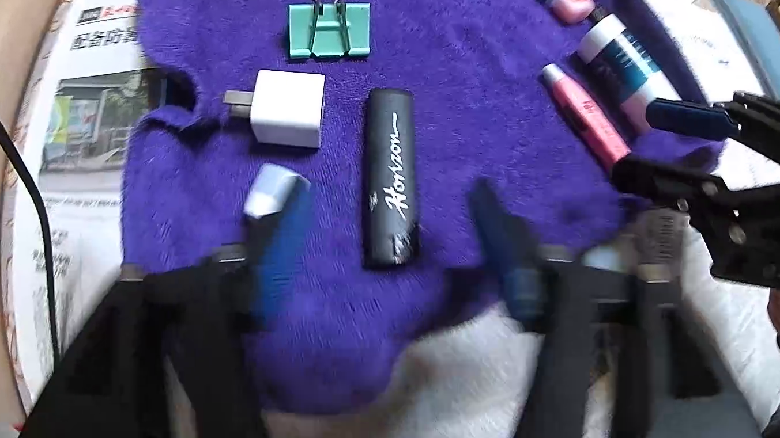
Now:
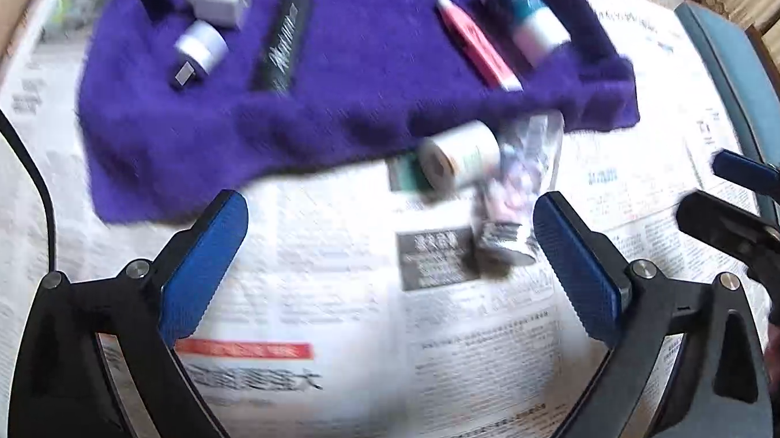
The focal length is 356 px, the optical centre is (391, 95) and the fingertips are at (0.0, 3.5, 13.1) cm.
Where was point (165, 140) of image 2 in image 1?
[295, 371]
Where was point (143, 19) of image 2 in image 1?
[187, 165]
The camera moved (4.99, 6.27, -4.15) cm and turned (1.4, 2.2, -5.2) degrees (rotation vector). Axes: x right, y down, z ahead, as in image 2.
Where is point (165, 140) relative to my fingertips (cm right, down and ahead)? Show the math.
Same point in image 1: (295, 371)
Lens distortion: too large to triangulate
Depth ≈ 11.7 cm
Right of the camera ≈ -8.8 cm
Down from the camera ≈ 1.8 cm
Offset = (right, down, depth) - fingertips = (-8.8, 1.8, 11.7) - (0.0, 3.5, 13.1) = (-8.8, -1.7, -1.4) cm
Is that point where the fingertips would close? no
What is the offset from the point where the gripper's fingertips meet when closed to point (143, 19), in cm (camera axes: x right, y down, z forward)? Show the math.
Same point in image 1: (187, 165)
Lens distortion: too large to triangulate
Depth ≈ 15.4 cm
Right of the camera ≈ -13.3 cm
Down from the camera ≈ -4.1 cm
Offset = (right, down, depth) - fingertips = (-13.3, -4.1, 15.4) - (0.0, 3.5, 13.1) = (-13.3, -7.6, 2.3) cm
Is that point where the fingertips would close? no
